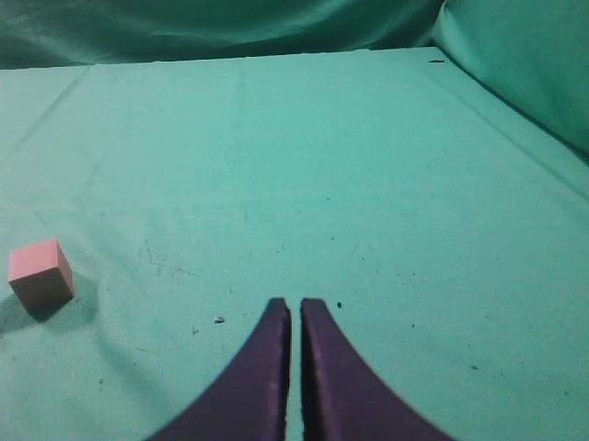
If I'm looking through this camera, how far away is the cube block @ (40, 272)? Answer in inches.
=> Somewhere near 11.5 inches.
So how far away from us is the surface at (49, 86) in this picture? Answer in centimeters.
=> Its depth is about 64.7 centimeters.
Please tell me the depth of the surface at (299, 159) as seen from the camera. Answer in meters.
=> The surface at (299, 159) sits about 0.449 meters away.
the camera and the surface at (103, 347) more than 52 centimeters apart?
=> no
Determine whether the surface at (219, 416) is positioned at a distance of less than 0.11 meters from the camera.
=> yes
